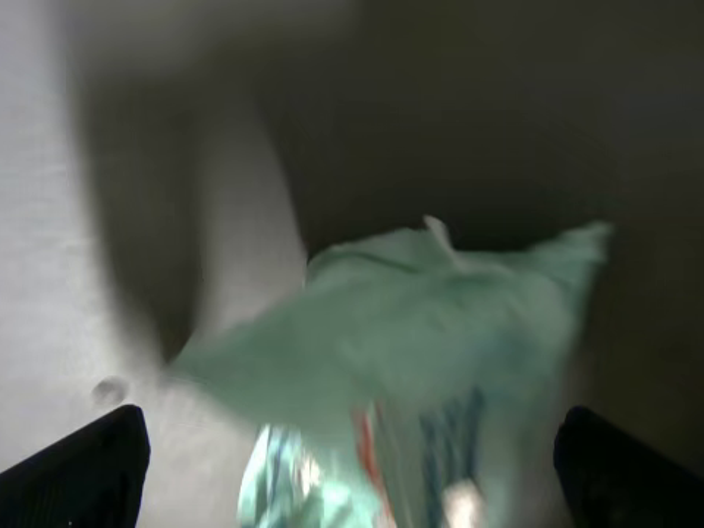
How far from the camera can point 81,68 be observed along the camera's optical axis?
81mm

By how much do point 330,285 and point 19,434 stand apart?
80 mm

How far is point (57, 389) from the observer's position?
0.343ft

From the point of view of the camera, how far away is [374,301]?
0.325 feet

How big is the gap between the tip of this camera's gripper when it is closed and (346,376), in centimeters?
1.2

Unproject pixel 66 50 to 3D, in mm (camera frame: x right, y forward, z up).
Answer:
(-48, 79, 36)

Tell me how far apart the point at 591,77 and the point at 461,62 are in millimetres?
26

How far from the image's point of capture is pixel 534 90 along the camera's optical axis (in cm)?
8.9

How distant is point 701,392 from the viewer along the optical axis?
0.121 m

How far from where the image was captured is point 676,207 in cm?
10.1

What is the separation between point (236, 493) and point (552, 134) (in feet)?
0.368

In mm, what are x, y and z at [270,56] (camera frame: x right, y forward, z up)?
(-14, 83, 36)

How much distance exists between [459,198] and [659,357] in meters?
0.067

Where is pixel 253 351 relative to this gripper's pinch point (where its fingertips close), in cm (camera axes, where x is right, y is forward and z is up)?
(-2.0, 0.8, 1.5)

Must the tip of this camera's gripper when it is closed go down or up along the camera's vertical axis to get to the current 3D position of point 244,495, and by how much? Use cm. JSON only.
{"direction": "down", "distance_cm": 2.4}

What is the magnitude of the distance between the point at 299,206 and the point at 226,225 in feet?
0.049

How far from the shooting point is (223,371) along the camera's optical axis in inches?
4.14

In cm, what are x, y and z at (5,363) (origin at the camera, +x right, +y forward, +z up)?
(-7.4, 10.1, -2.1)

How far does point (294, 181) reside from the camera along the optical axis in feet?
0.301

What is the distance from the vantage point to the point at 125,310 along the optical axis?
99 mm

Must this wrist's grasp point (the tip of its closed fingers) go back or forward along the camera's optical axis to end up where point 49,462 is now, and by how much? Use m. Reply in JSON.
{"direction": "back", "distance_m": 0.027}

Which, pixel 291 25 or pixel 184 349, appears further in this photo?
pixel 184 349

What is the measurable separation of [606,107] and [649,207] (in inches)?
0.96
